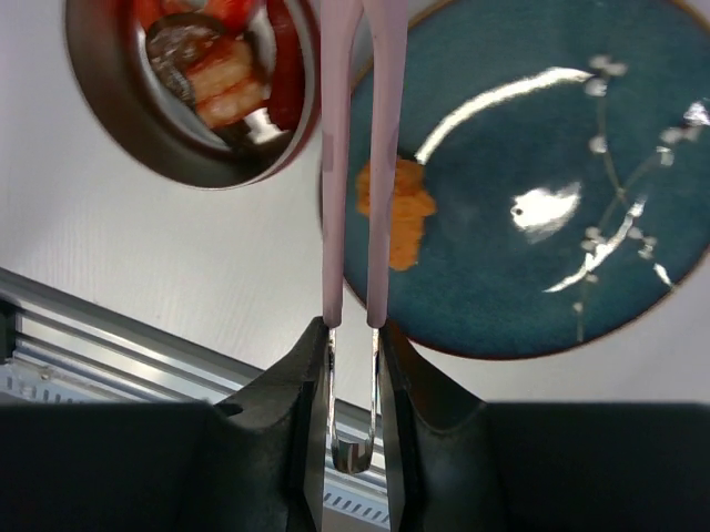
I'd like the distance from the camera to the spot at pixel (434, 333). Report lengths in inches. No need to be exact. Just the number.
11
Between the spot at pixel (627, 85) and the spot at pixel (568, 186), which is nearer the lens?
spot at pixel (627, 85)
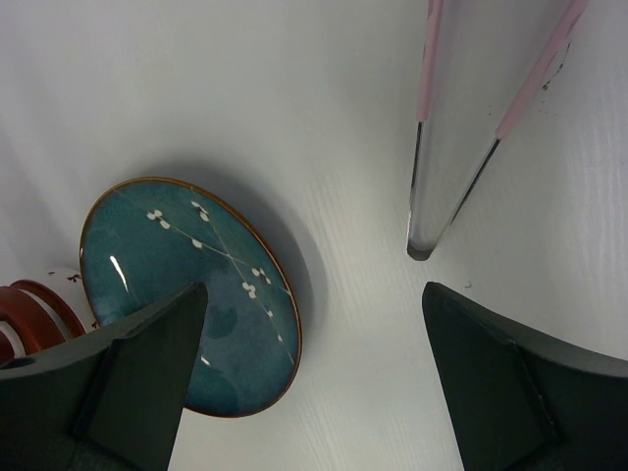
I'd like the distance from the camera to the spot at pixel (371, 168). Report lengths in inches. No need to be exact. Just the number.
9
